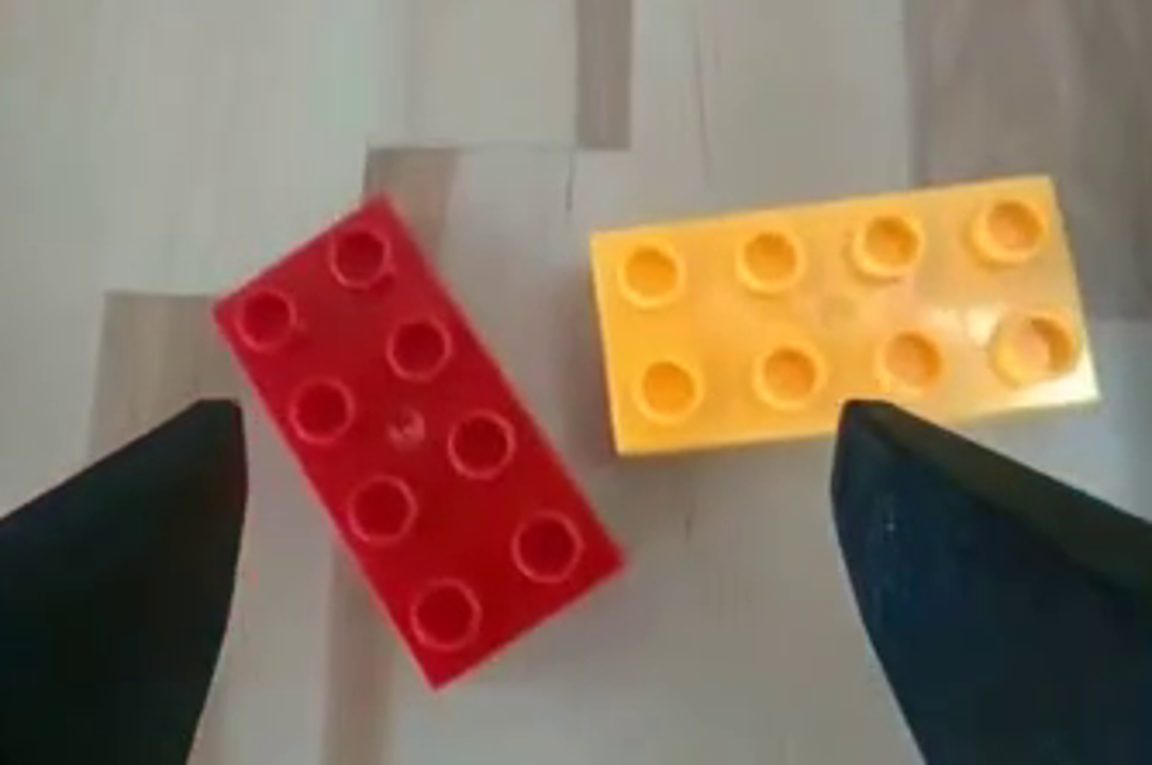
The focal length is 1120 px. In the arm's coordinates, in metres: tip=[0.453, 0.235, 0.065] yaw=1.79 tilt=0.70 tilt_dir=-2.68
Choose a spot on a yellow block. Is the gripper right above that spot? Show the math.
Yellow block: pixel (846, 308)
Spot straight below the gripper: (581, 492)
Offset right in the image ≈ 0.035 m
Offset up in the image ≈ 0.023 m
Image right, in the arm's axes = (cos(yaw), sin(yaw)) = (cos(1.79), sin(1.79)) = (-0.217, 0.976)
Image up, in the arm's axes = (-sin(yaw), cos(yaw)) = (-0.976, -0.217)
Move = offset right × image right + offset up × image up = 0.035 × (-0.217, 0.976) + 0.023 × (-0.976, -0.217) = (-0.030, 0.029) m
Goal = tip + move = (0.453, 0.235) + (-0.030, 0.029) = (0.423, 0.264) m
Length of the move = √((-0.030)² + 0.029²) = 0.042 m
Lined up (within 0.02 m)? 0.042 ≥ 0.02, so no
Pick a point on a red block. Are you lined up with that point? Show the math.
Red block: pixel (425, 439)
Spot straight below the gripper: (581, 492)
Offset right in the image ≈ -0.021 m
Offset up in the image ≈ 0.008 m
Image right, in the arm's axes = (cos(yaw), sin(yaw)) = (cos(1.79), sin(1.79)) = (-0.217, 0.976)
Image up, in the arm's axes = (-sin(yaw), cos(yaw)) = (-0.976, -0.217)
Move = offset right × image right + offset up × image up = -0.021 × (-0.217, 0.976) + 0.008 × (-0.976, -0.217) = (-0.003, -0.022) m
Goal = tip + move = (0.453, 0.235) + (-0.003, -0.022) = (0.450, 0.213) m
Length of the move = √((-0.003)² + (-0.022)²) = 0.022 m
Lined up (within 0.02 m)? 0.022 ≥ 0.02, so no
